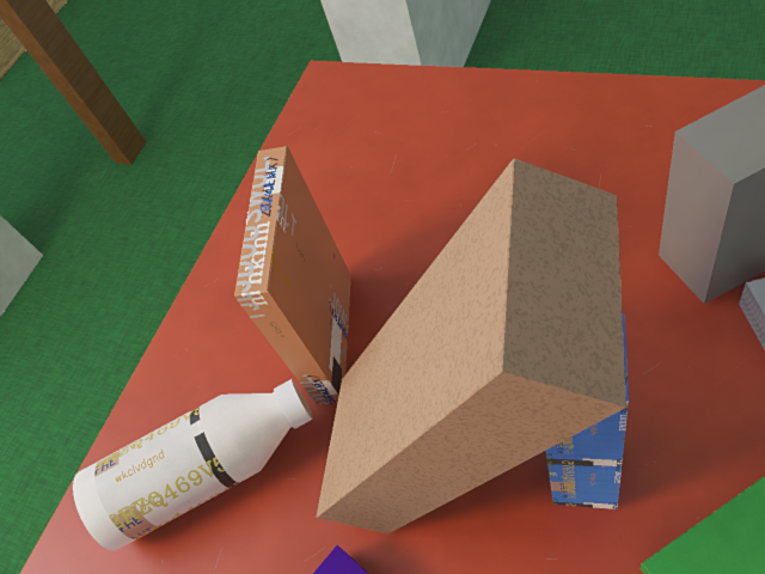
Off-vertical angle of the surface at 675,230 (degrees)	0
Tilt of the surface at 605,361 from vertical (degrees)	57
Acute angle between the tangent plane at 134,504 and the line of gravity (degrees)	44
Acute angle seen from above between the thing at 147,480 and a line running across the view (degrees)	25
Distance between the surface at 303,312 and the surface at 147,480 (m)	0.14
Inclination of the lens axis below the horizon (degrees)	53
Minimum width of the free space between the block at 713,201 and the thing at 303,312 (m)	0.23
